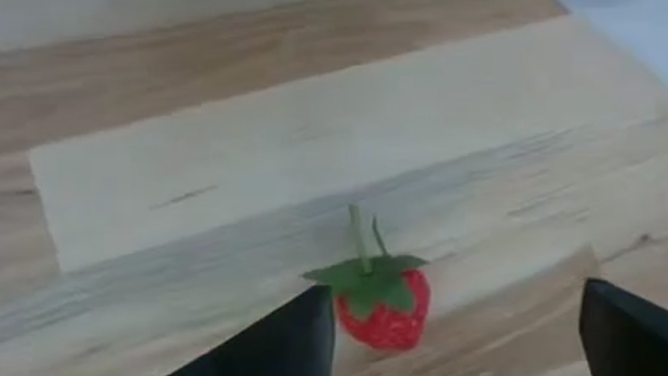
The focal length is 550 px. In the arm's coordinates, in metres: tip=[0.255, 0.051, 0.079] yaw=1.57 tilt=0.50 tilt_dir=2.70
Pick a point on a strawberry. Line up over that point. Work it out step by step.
Strawberry: pixel (378, 284)
Spot straight below the gripper: (385, 291)
Error right in the picture ≈ -0.002 m
Error up in the picture ≈ 0.002 m
Picture right, in the arm's axes = (cos(yaw), sin(yaw)) = (cos(1.57), sin(1.57)) = (0.001, 1.000)
Picture up, in the arm's axes = (-sin(yaw), cos(yaw)) = (-1.000, 0.001)
Move = error right × picture right + error up × picture up = -0.002 × (0.001, 1.000) + 0.002 × (-1.000, 0.001) = (-0.002, -0.002) m
Target = tip + move = (0.255, 0.051) + (-0.002, -0.002) = (0.253, 0.049) m
Length of the move = √((-0.002)² + (-0.002)²) = 0.003 m
Lined up already (within 0.02 m)? 0.003 < 0.02, so yes
